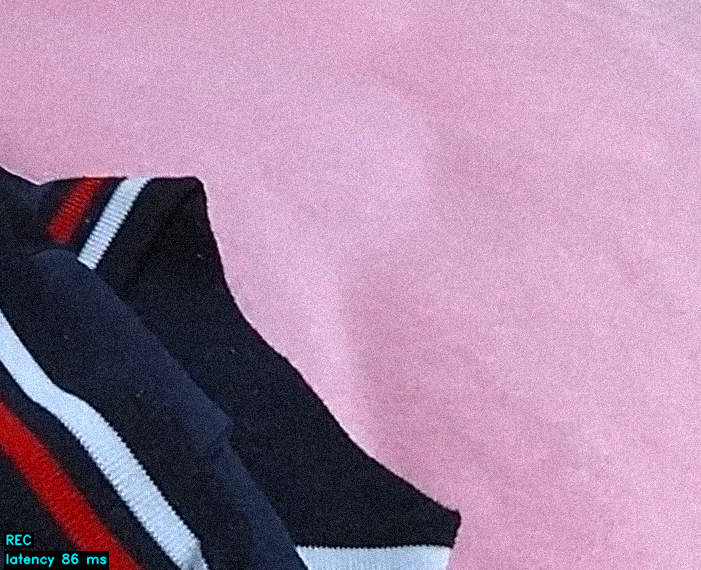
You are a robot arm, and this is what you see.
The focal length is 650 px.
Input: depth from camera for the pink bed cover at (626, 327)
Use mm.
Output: 220 mm.
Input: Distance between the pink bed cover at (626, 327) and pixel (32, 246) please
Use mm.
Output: 196 mm.
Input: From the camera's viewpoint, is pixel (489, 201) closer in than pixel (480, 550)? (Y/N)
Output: N.
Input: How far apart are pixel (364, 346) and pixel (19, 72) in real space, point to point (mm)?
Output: 174 mm.
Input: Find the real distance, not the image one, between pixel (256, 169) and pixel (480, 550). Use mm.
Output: 138 mm.
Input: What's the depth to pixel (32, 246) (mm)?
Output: 163 mm.
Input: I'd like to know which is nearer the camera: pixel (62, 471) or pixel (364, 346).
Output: Pixel (62, 471).
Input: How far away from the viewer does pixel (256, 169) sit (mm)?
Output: 215 mm.
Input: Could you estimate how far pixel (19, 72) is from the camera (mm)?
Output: 225 mm.
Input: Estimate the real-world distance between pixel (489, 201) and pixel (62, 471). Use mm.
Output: 183 mm.
